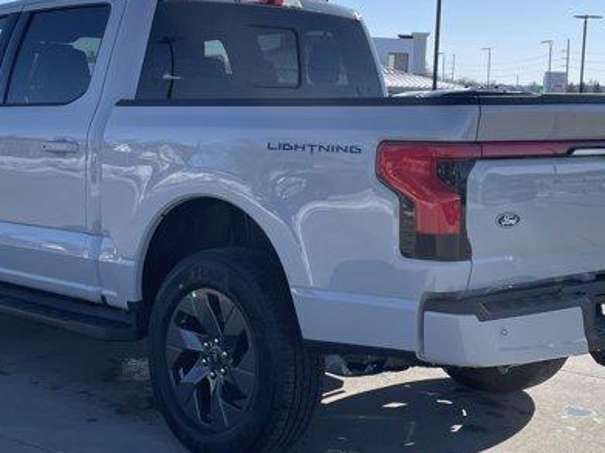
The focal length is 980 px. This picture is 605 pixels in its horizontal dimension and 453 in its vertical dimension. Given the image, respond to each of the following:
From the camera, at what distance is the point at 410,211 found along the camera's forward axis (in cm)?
342

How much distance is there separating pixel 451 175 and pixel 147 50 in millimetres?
1974

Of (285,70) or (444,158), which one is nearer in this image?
(444,158)

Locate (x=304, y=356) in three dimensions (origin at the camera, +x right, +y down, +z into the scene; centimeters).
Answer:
(1, 51, 393)

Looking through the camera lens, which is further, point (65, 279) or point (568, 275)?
point (65, 279)

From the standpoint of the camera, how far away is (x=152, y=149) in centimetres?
433

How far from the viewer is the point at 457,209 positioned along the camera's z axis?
3375mm

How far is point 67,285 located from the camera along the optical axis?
192 inches

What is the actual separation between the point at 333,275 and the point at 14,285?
234 centimetres

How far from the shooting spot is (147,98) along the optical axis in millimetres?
4700

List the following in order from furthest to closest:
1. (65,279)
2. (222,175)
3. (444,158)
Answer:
(65,279) > (222,175) > (444,158)

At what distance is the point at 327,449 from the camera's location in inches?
175

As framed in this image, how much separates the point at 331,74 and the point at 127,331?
6.54ft

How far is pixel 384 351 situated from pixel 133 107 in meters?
1.72

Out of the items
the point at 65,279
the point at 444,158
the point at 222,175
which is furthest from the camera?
the point at 65,279

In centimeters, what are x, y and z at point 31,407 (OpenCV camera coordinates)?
(-134, 89, 486)

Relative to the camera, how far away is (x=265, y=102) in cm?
394

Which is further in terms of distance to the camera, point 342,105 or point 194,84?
point 194,84

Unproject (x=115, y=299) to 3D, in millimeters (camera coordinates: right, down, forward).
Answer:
(-885, 343, 4643)

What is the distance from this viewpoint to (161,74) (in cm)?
477

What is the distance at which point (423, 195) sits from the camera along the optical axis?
339 cm

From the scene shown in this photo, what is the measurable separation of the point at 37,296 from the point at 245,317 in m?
1.59

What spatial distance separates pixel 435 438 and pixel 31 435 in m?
1.85
